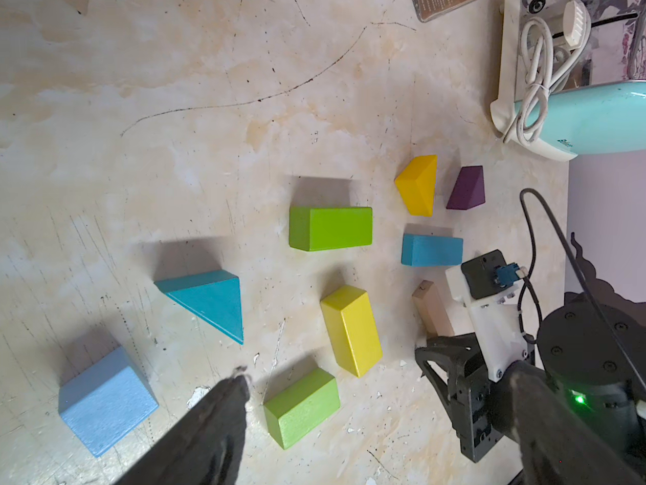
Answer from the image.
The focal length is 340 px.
Query: Say how the jaws should travel, in their own frame, to arrive at the light-blue block @ <106, 399>. Report lengths in centimeters. Answer in JSON. Count right and down and forward as positive.
Result: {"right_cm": -12.9, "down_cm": 6.5, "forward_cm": 4.6}
Query: how far left or right do the fingers have to go to be in line with the small yellow cube @ <348, 313>
Report lengths in centimeters. Answer in JSON. Use signs: + is right.
Result: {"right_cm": -2.0}
Query: Relative to my gripper, is the light blue cube @ <423, 249> on the left or the right? Answer in JSON.
Result: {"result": "right"}
Query: Tell me the distance from the viewpoint to the light blue cube @ <423, 249>. Report lengths in centimeters. Answer in JSON.
Result: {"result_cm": 35.2}
Query: If the end effector travels 10 centimeters straight along where it's pointed, does it stop short of the small yellow cube @ <348, 313>? Answer in JSON.
Result: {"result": true}
